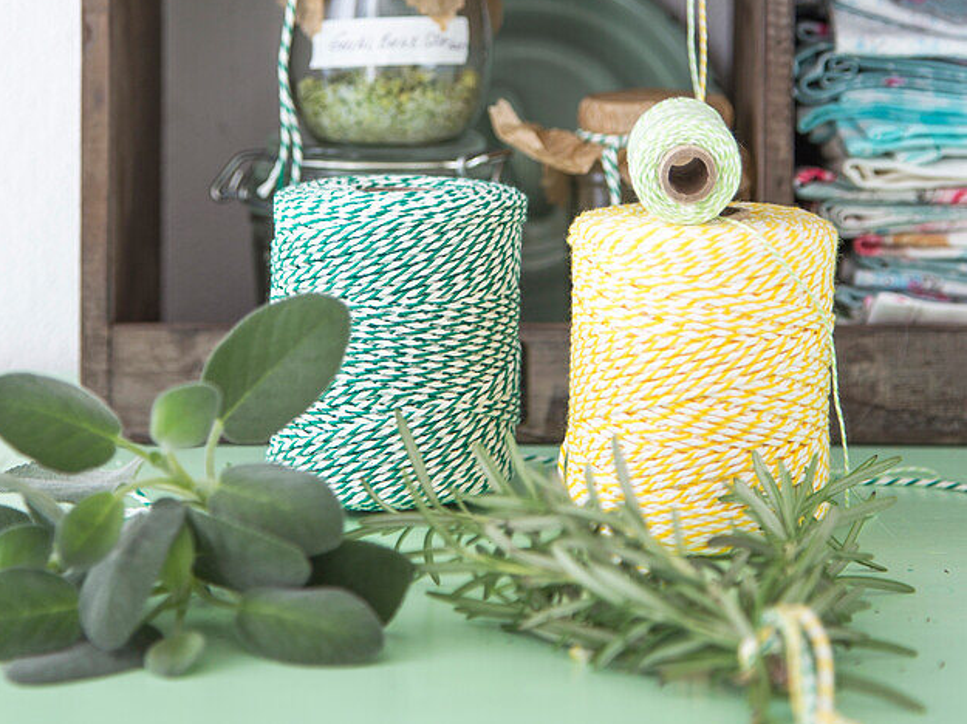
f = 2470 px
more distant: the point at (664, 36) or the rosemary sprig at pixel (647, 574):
the point at (664, 36)
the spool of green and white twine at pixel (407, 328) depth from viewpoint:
91.9 cm
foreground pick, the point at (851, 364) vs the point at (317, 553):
the point at (317, 553)
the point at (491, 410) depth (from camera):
93.6 cm
